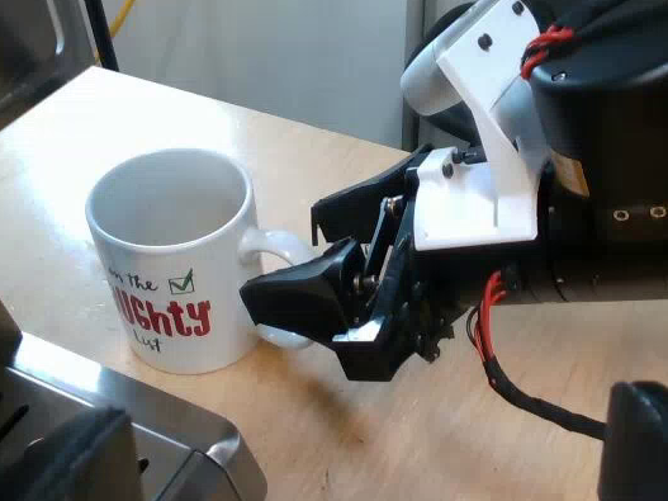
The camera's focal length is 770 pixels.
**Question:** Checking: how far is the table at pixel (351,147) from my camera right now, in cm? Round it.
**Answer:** 56 centimeters

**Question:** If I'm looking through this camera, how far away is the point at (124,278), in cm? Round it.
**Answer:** 37 centimeters

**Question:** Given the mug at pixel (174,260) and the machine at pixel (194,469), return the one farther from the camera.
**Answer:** the mug

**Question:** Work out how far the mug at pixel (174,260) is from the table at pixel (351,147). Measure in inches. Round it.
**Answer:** 10 inches

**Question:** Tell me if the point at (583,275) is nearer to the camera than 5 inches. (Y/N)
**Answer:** N

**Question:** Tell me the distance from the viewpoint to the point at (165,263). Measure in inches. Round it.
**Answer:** 14 inches

